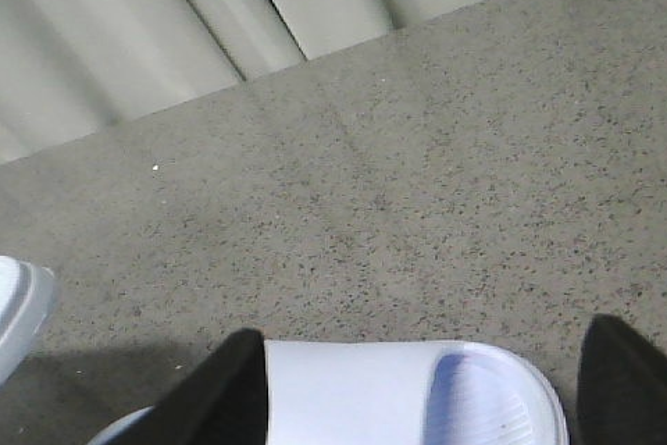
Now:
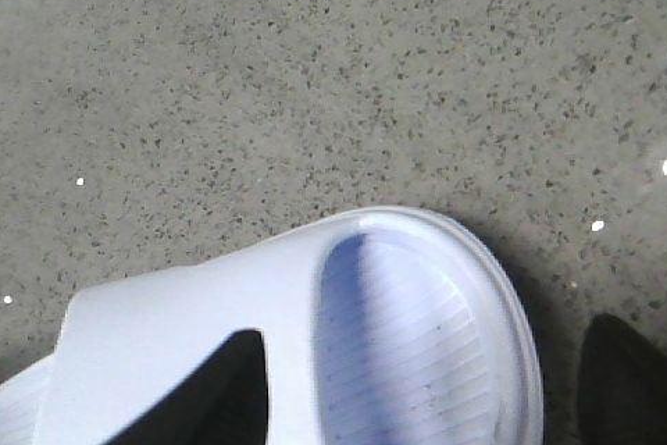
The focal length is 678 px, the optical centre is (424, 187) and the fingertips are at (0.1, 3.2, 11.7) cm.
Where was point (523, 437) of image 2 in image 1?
out of view
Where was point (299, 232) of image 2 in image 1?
[421, 343]
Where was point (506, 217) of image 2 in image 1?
[561, 375]
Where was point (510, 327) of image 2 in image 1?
[555, 428]
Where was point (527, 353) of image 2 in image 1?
out of view
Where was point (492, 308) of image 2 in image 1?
[545, 414]
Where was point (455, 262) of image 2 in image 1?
[526, 382]
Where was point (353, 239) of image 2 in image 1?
[454, 357]
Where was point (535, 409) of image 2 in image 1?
out of view
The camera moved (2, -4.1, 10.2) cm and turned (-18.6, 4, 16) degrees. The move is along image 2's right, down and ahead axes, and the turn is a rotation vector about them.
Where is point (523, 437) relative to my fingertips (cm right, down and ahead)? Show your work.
In image 1: out of view, so can't triangulate
Estimated depth: about 14.9 cm
Right of the camera = (x - centre x) * depth / focal length = (523 - 424) * 14.9 / 678 = 2.2 cm
Down from the camera = (y - centre y) * depth / focal length = (437 - 187) * 14.9 / 678 = 5.5 cm
From the fingertips = (right, down, depth) - fingertips = (2.2, 5.5, 14.9) - (0.1, 3.2, 11.7) = (2.1, 2.3, 3.2) cm
Between the fingers? no
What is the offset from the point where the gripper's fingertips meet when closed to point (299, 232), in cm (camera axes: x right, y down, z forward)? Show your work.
In image 1: (421, 343)
Lens distortion: small
Without the rotation = (421, 343) rotated by (18.6, -4, -16) degrees = (386, 124)
Shift in y = 124 - 232 = -108 px
Pixels from centre = 124 - 187 = -63 px
Depth = (focal length * move down - pixels from centre * move ahead) / shift = (678 * (-4.1) - (-63) * 10.2) / (-108) = (-2779.8 - (-642.6)) / (-108) = -2137.2 / (-108) = 19.8 cm
Right of the camera = (x - centre x) * depth / focal length = (299 - 424) * 19.8 / 678 = -3.7 cm
Down from the camera = (y - centre y) * depth / focal length = (232 - 187) * 19.8 / 678 = 1.3 cm
From the fingertips = (right, down, depth) - fingertips = (-3.7, 1.3, 19.8) - (0.1, 3.2, 11.7) = (-3.8, -1.9, 8.1) cm
Between the fingers? no
